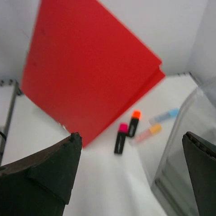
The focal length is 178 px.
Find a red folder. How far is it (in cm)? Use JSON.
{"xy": [87, 72], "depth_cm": 33.9}
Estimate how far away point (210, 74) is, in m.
0.753
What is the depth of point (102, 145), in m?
0.511
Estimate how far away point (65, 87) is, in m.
0.380
